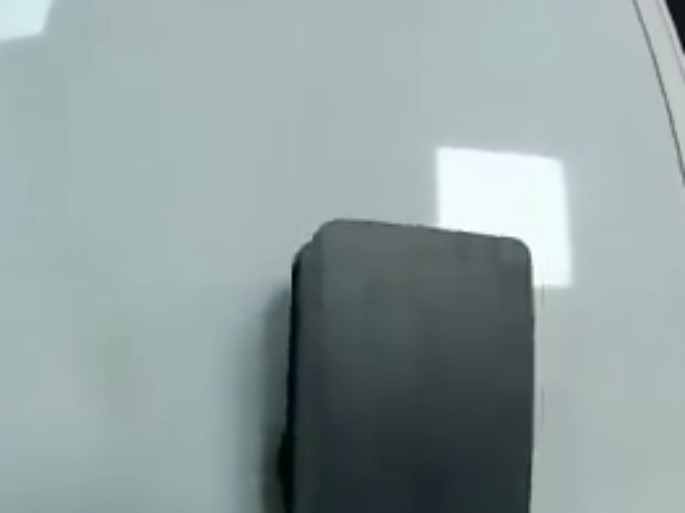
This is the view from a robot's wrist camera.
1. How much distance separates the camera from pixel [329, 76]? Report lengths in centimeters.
16.2 centimeters
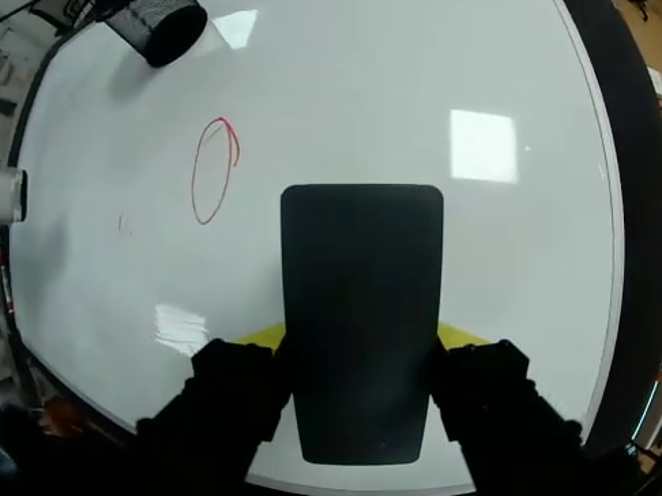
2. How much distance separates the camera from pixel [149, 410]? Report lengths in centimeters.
21.6 centimeters
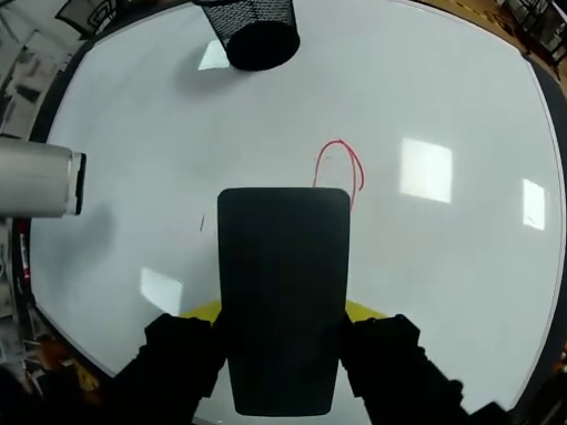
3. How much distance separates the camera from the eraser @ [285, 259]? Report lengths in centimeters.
8.5 centimeters
